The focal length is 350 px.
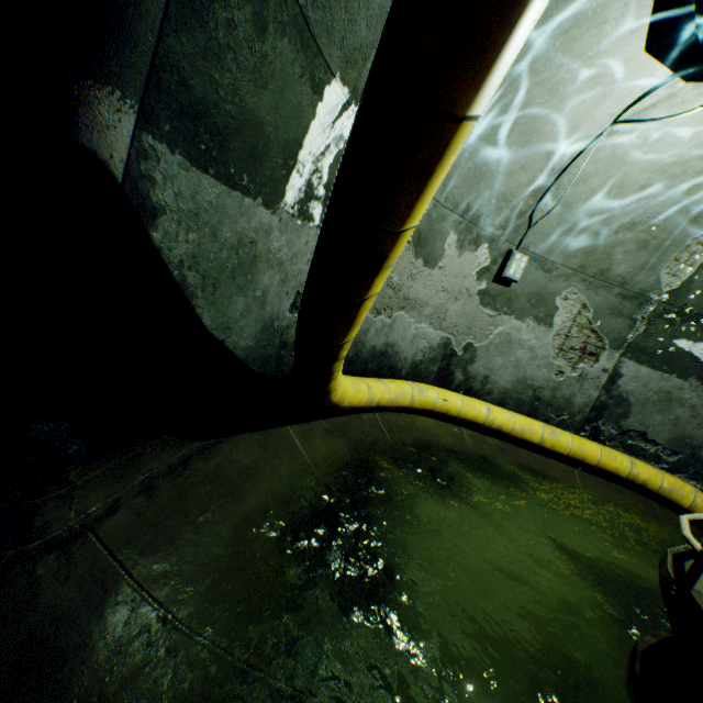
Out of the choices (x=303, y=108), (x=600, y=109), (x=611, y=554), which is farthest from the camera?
(x=611, y=554)

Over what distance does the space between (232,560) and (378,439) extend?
2562mm

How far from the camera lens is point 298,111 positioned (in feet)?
7.47

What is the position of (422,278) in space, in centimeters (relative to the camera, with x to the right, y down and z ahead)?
(98, -101, 485)

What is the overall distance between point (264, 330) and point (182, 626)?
81.5 inches

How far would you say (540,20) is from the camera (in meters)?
2.89

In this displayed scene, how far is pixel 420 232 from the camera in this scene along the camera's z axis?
4.48 m

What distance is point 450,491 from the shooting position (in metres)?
4.27

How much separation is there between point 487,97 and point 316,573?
2.69m

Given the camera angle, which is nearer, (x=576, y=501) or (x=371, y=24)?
(x=371, y=24)

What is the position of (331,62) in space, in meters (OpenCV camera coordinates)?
(-0.13, -1.88, 2.28)

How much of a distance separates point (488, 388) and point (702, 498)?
345 cm

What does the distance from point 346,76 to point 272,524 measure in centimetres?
324

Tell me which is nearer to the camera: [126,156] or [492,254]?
[126,156]

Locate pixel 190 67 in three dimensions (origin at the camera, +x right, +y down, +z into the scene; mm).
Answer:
(-666, -1175, 1454)

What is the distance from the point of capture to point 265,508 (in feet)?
8.64

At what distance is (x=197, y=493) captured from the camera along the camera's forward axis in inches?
90.7

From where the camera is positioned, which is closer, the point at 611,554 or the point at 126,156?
the point at 126,156

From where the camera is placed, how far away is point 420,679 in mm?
2045

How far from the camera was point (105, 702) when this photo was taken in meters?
1.35

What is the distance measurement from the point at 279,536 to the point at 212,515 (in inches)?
19.7

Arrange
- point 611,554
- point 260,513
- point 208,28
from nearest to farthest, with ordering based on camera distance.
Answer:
point 208,28
point 260,513
point 611,554

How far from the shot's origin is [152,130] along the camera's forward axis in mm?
1415
